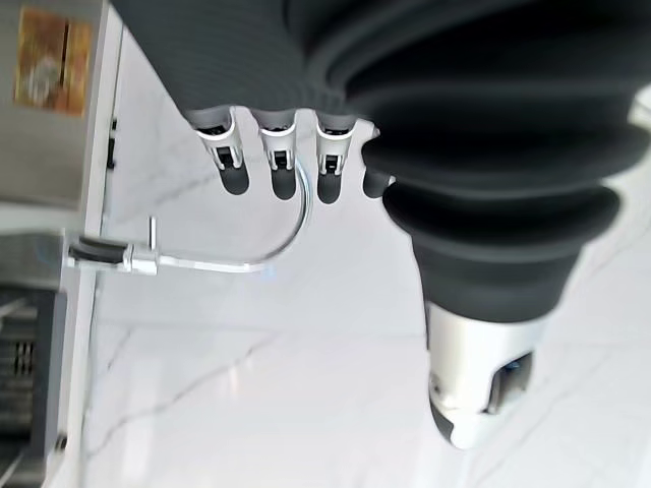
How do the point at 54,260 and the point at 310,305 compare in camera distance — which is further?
the point at 310,305

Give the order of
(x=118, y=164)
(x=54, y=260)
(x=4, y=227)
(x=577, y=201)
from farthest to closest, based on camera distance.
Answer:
1. (x=118, y=164)
2. (x=54, y=260)
3. (x=4, y=227)
4. (x=577, y=201)

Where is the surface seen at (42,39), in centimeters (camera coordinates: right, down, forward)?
(-34.6, -26.9, 36.8)

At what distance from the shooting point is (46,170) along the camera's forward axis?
38.7 centimetres

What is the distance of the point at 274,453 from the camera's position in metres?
0.66

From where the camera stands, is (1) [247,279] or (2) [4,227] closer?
(2) [4,227]

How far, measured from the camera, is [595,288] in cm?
90.9

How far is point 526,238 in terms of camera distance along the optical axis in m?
0.06

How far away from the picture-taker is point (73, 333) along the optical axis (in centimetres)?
43.5

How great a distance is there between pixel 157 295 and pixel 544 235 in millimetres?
605

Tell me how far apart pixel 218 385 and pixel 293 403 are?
16.0 centimetres

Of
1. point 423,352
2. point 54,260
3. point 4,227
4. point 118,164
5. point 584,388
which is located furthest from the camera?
point 584,388

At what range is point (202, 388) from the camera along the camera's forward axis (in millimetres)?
599

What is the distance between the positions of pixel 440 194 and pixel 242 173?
11.1 centimetres

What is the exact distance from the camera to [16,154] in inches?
14.66

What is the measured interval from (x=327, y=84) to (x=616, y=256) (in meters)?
1.21

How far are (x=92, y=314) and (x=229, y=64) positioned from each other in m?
0.59

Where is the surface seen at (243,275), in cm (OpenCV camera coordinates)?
(-16.5, 2.4, 59.9)

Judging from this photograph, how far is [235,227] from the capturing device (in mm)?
582

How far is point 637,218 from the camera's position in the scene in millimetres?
940

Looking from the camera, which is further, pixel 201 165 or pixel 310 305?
pixel 310 305

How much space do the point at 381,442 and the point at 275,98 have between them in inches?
32.48

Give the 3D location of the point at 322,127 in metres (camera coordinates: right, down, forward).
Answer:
(-0.003, -0.053, 0.124)
